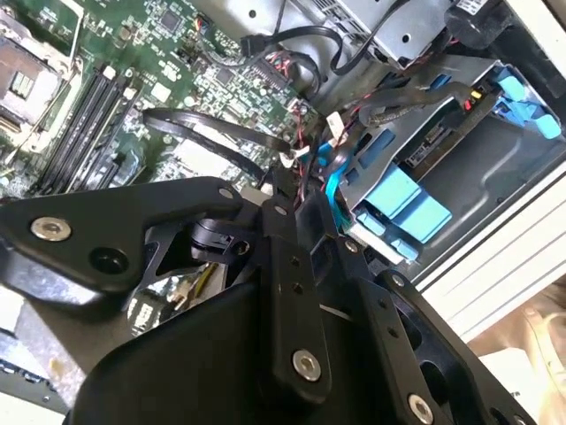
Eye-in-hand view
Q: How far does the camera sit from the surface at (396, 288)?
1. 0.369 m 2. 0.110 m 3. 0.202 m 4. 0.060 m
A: 2.
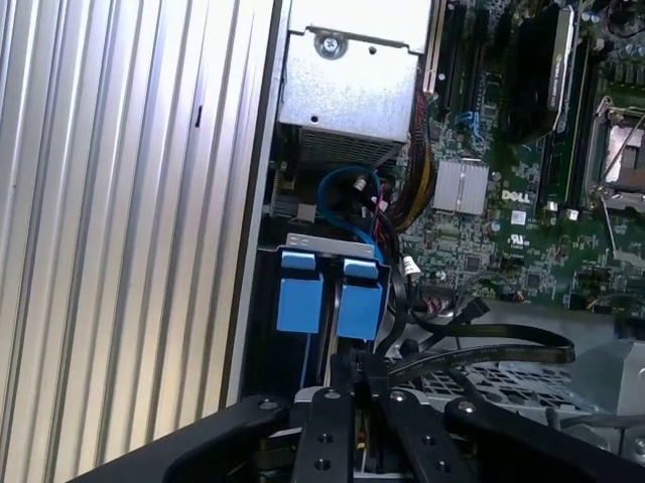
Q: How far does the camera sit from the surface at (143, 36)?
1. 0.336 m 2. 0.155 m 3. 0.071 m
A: 1.
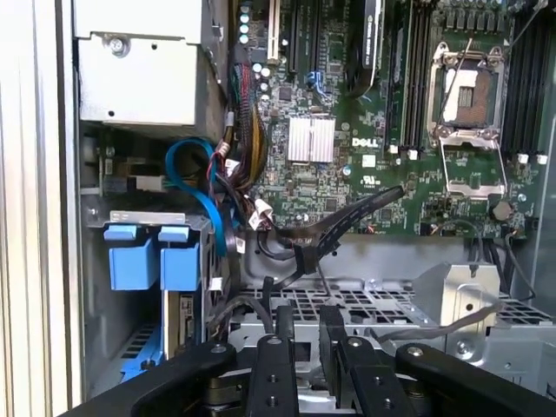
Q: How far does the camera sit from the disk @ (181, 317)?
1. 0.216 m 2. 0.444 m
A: 1.
